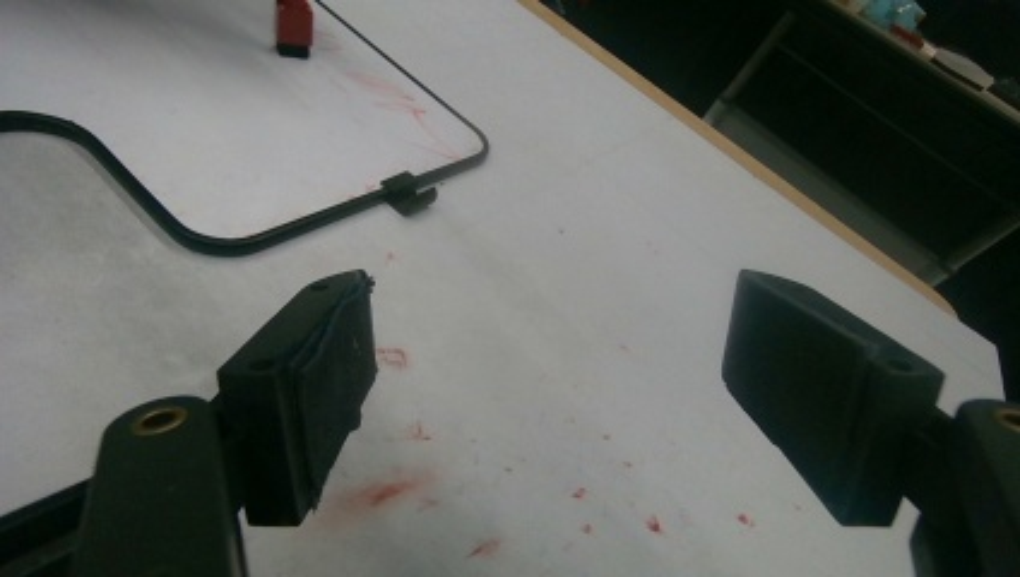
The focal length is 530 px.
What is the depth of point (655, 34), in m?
1.73
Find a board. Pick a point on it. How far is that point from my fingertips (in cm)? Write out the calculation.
Where the fingertips would meet: pixel (550, 318), depth: about 11.2 cm
Board: pixel (181, 119), depth: about 20.3 cm
Ahead = object depth - fingertip depth = 20.3 - 11.2 = 9.1 cm
Right of the fingertips: about -13.7 cm
Down from the fingertips: about -7.3 cm
Distance = sqrt(ahead^2 + right^2 + down^2) = sqrt(9.1^2 + (-13.7)^2 + (-7.3)^2) = 18.0 cm
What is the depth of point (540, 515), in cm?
15.9
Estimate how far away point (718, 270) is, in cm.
30.0
